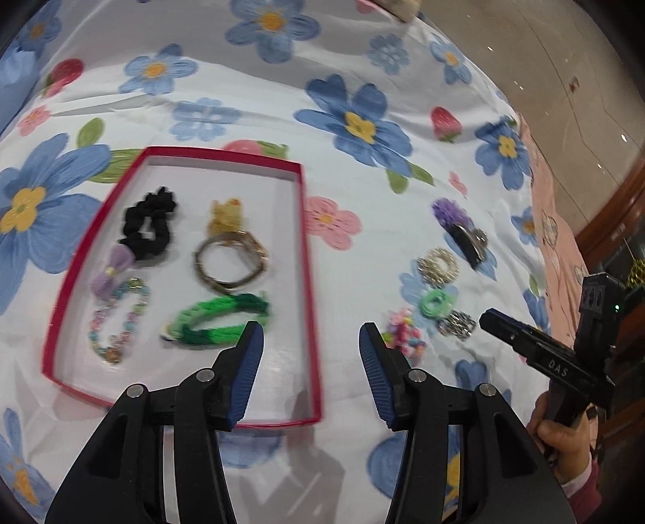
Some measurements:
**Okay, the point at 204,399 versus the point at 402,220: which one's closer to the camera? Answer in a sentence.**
Of the point at 402,220 and the point at 204,399, the one nearer the lens is the point at 204,399.

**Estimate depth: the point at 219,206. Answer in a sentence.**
The distance from the camera to the point at 219,206 comes out to 22.3 cm.

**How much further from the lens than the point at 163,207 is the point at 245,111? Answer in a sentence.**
The distance from the camera to the point at 245,111 exceeds that to the point at 163,207 by 13.1 cm.

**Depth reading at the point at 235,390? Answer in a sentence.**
The camera sees the point at 235,390 at a depth of 7.4 cm.

